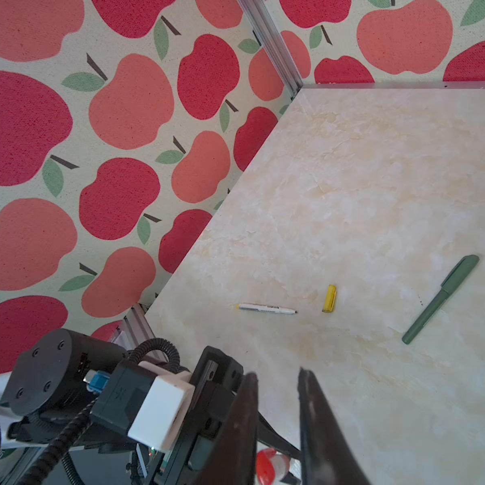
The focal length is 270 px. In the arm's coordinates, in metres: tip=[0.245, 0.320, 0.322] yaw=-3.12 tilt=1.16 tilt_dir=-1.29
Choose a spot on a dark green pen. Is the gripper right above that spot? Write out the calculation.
Dark green pen: at (465, 265)
Where the gripper would land: (415, 427)
Error right in the image: about 0.107 m
Error up in the image: about 0.163 m
Image right, in the arm's axes = (cos(yaw), sin(yaw)) = (cos(-3.12), sin(-3.12)) = (-1.000, -0.022)
Image up, in the arm's axes = (-sin(yaw), cos(yaw)) = (0.022, -1.000)
Move = error right * image right + error up * image up = 0.107 * (-1.000, -0.022) + 0.163 * (0.022, -1.000) = (-0.103, -0.165) m
New position = tip + move = (0.245, 0.320) + (-0.103, -0.165) = (0.142, 0.155) m
Distance to move = sqrt((-0.103)^2 + (-0.165)^2) = 0.195 m
Lined up (within 0.02 m)? 0.195 >= 0.02, so no
